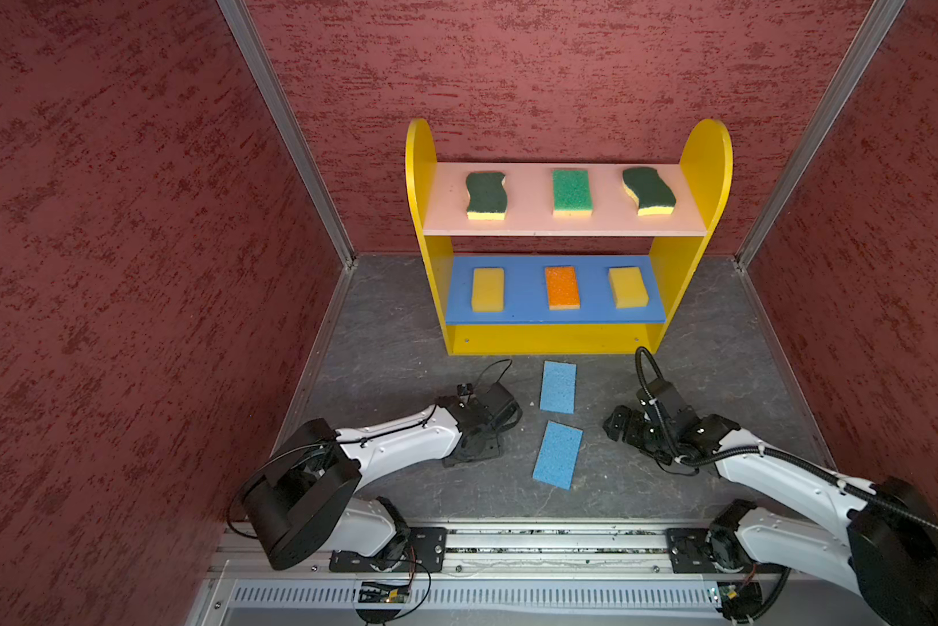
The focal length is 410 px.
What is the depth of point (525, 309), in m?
0.93
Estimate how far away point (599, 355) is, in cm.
102.1
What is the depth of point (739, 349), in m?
1.04
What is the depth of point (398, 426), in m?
0.54
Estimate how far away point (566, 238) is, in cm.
124.4
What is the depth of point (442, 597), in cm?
72.0
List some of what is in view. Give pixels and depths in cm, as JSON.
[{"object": "orange sponge", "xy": [563, 290], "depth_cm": 94.3}, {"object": "yellow sponge", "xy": [630, 290], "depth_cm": 93.7}, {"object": "white slotted cable duct", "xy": [344, 594], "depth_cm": 72.2}]
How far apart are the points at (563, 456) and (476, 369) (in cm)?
29.0
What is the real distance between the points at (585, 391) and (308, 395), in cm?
65.7
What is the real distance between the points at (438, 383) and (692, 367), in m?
0.61
